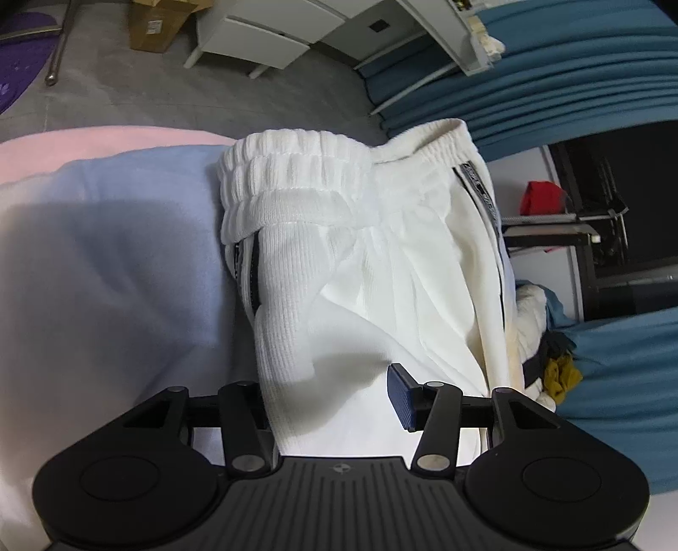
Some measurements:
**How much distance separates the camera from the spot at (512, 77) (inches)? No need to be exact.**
50 in

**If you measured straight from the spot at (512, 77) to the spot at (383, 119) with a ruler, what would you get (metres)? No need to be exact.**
0.88 m

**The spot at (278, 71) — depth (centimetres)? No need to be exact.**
118 cm

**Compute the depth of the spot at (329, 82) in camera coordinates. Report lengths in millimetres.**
1471 mm

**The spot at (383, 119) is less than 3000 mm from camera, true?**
Yes

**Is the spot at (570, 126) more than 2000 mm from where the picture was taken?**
No

